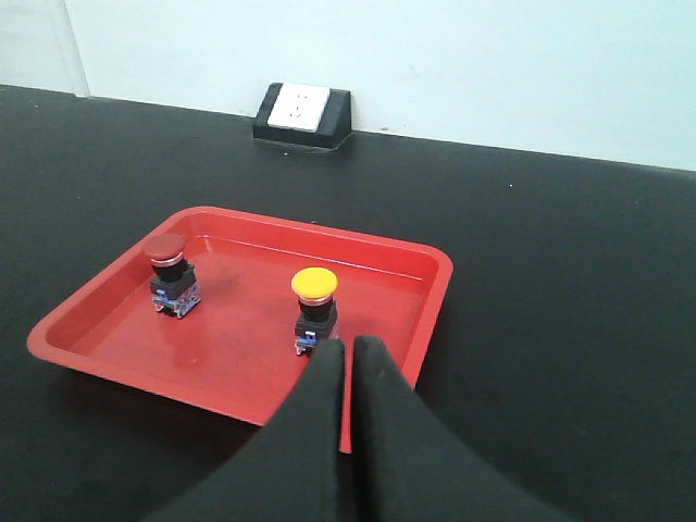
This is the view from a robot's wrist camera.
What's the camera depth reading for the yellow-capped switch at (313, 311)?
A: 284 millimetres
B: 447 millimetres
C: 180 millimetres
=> B
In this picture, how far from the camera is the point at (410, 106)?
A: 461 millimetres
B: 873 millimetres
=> B
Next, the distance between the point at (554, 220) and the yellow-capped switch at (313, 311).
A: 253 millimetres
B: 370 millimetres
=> B
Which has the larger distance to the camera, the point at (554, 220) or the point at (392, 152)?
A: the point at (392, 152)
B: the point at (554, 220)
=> A
